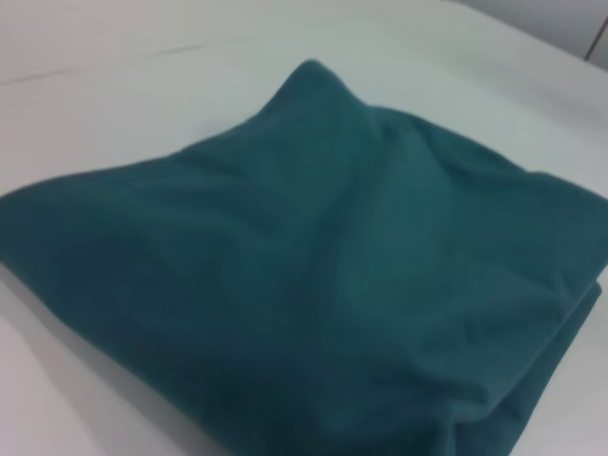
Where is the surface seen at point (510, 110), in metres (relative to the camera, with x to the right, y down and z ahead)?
(0.203, -0.117, 0.558)

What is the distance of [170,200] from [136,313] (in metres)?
0.066

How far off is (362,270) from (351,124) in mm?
123

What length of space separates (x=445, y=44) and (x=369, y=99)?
0.691 ft

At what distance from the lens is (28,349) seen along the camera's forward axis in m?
0.245

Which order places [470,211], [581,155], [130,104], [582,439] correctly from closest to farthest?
1. [582,439]
2. [470,211]
3. [130,104]
4. [581,155]

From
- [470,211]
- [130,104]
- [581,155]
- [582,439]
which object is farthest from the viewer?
[581,155]

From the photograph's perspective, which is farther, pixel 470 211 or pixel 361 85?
pixel 361 85

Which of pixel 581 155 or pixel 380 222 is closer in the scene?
pixel 380 222

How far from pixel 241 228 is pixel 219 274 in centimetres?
3.1

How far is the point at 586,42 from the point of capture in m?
0.736

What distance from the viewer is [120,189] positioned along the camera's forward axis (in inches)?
11.27

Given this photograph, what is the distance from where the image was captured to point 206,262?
0.257 metres

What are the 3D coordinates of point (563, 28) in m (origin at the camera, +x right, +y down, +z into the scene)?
(0.339, -0.260, 0.747)

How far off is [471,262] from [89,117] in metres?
0.264

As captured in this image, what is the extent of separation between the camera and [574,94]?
2.067 ft

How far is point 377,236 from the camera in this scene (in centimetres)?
27.6

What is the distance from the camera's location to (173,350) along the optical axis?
23.3cm

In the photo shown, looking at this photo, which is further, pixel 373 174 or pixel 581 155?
pixel 581 155

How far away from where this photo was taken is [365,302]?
24.2 centimetres

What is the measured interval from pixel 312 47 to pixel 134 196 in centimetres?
34.1

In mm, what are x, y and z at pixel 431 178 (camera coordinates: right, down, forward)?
(77, -31, 333)

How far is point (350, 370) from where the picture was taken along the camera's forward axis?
0.218m
